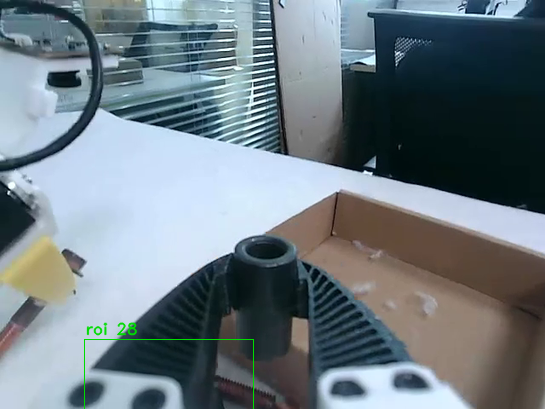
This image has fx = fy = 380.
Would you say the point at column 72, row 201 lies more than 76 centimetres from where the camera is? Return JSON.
{"estimate": false}
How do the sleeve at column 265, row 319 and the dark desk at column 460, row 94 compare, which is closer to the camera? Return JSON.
{"estimate": "sleeve"}
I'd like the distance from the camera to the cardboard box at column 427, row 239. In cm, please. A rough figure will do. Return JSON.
{"estimate_cm": 27}
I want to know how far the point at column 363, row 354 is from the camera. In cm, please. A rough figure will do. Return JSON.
{"estimate_cm": 8}
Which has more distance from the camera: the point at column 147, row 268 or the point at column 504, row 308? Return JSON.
{"estimate": "point at column 147, row 268"}
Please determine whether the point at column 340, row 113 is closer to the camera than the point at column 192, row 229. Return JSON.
{"estimate": false}
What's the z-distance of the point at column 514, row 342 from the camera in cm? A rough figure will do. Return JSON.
{"estimate_cm": 22}
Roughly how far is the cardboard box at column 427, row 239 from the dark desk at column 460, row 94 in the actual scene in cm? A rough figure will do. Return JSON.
{"estimate_cm": 30}
